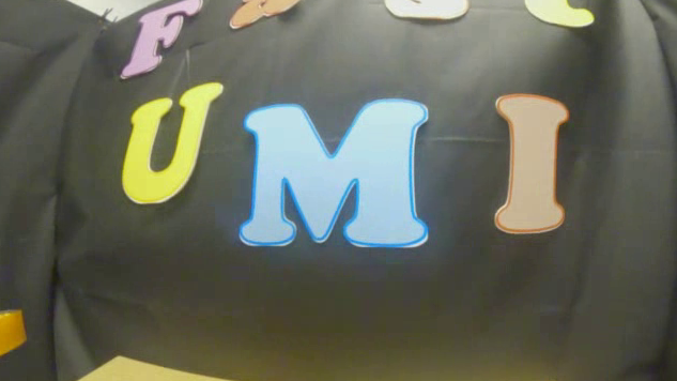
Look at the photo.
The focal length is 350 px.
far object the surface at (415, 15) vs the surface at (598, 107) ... The surface at (415, 15)
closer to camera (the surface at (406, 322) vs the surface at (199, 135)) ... The surface at (406, 322)
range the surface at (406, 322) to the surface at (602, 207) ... 17.7 inches
